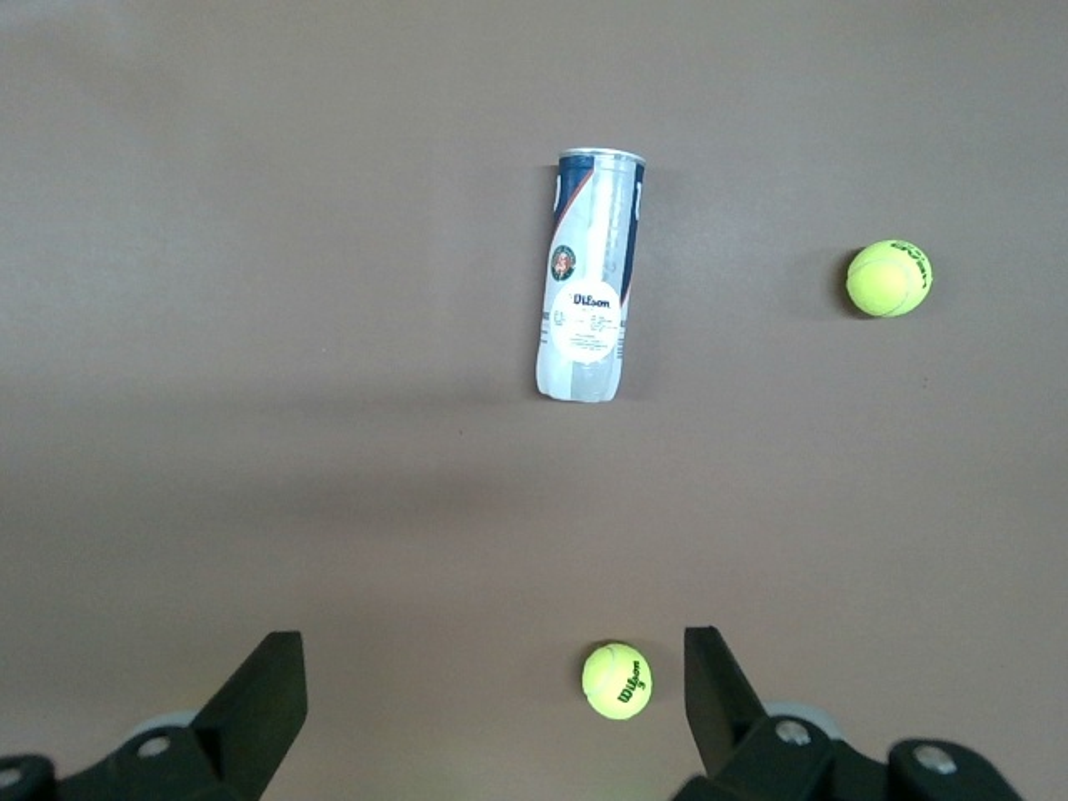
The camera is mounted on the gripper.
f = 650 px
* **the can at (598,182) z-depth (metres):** 0.53
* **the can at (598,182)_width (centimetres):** 7
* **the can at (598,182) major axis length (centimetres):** 21
